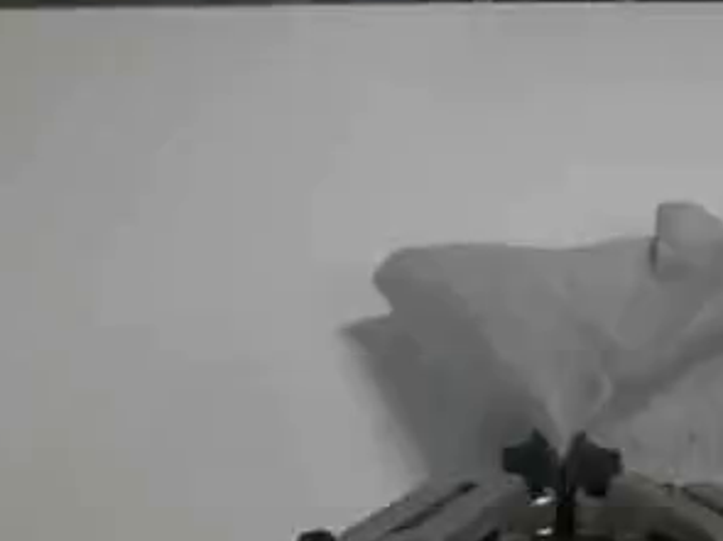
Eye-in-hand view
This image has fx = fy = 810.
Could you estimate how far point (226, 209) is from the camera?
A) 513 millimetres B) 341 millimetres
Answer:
B
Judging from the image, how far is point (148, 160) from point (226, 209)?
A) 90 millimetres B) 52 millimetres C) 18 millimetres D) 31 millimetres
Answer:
B
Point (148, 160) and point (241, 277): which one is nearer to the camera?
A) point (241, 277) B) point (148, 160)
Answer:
A
